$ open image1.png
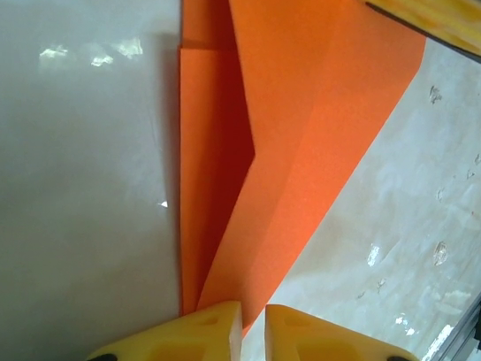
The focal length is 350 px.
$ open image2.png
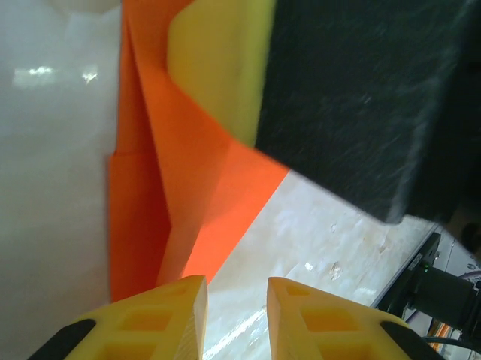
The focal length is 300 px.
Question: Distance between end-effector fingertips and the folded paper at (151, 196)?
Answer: about 41 mm

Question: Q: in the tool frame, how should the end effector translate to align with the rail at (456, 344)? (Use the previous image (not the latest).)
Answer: 173 mm to the right / 170 mm down

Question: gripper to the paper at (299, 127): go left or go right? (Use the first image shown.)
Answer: right

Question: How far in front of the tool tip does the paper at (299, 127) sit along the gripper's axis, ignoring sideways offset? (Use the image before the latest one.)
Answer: about 17 mm

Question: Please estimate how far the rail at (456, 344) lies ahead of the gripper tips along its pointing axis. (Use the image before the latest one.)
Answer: about 137 mm

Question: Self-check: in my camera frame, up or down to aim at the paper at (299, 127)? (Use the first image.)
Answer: up

